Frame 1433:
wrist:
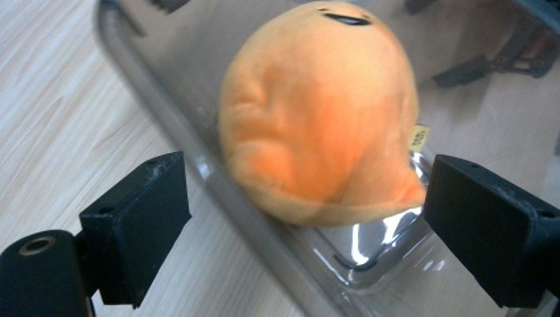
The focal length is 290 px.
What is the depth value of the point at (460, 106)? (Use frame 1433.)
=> 252 mm.
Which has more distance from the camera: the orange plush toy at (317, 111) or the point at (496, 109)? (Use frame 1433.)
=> The point at (496, 109).
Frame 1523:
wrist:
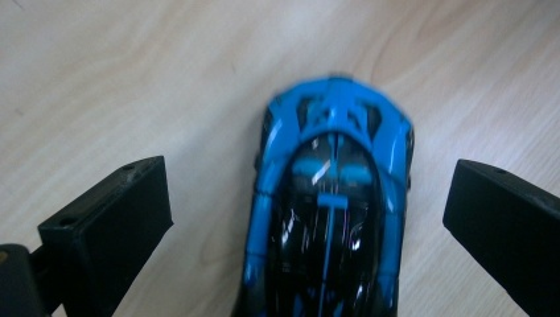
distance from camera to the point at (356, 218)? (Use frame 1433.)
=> 145 mm.
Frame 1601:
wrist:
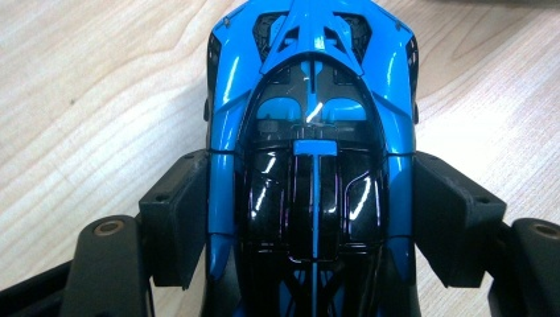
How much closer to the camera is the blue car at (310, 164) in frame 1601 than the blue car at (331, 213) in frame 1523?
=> 38 mm.
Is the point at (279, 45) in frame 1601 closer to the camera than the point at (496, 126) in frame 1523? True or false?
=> True.
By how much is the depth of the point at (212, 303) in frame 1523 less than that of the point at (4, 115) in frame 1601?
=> 27 mm.
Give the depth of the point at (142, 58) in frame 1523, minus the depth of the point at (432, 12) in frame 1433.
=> -109 mm.
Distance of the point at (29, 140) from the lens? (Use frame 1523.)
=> 159 mm.
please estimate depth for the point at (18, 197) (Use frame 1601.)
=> 159 mm.
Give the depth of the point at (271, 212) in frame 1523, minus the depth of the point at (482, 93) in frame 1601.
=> -48 mm.
